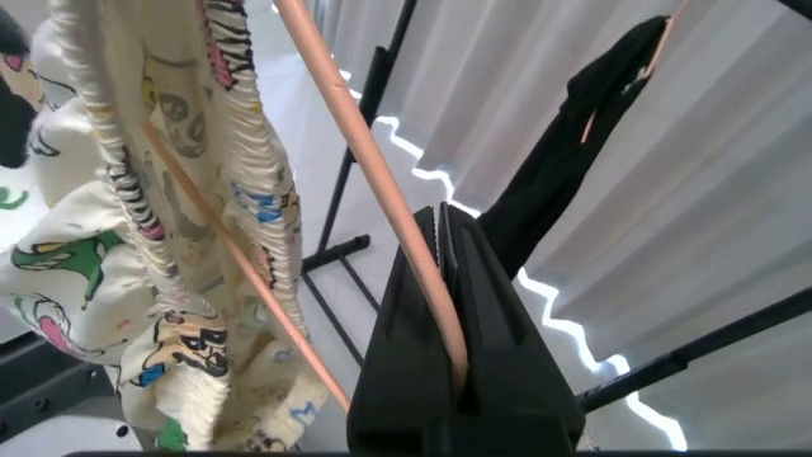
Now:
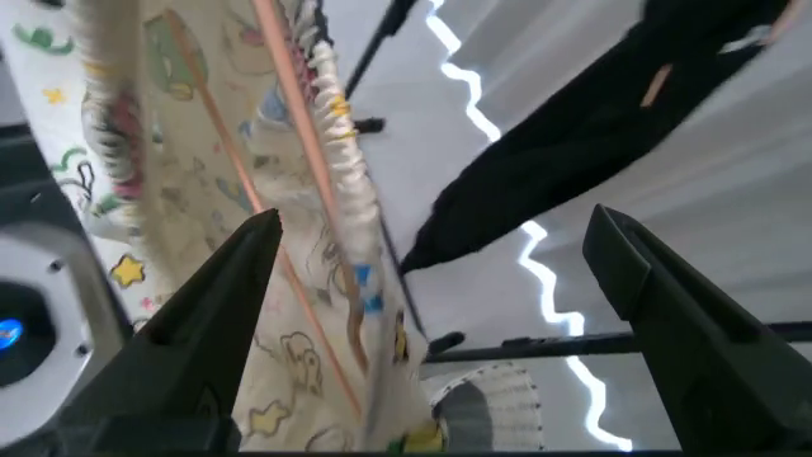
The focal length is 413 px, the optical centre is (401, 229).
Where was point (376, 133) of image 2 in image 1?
[364, 249]
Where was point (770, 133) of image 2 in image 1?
[707, 147]
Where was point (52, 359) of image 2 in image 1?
out of view
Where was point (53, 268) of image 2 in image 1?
[122, 431]
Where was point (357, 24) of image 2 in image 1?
[324, 161]
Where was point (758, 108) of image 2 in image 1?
[687, 130]
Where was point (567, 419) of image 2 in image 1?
out of view
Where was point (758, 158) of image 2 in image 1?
[707, 169]
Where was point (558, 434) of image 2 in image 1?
out of view
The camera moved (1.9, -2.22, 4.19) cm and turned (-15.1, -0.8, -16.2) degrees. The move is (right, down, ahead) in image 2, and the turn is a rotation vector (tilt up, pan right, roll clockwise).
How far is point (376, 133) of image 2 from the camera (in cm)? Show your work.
In image 1: (364, 249)
Lens distortion: small
Corrected for the turn = (364, 249) rotated by (15.1, 0.8, 16.2) degrees = (380, 130)
Parallax in x = 380 − 376 = 4 px, too small to triangulate
Depth ≈ 131.7 cm
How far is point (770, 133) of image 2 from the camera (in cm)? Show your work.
In image 1: (707, 147)
Lens distortion: too large to triangulate
Depth ≈ 88.1 cm
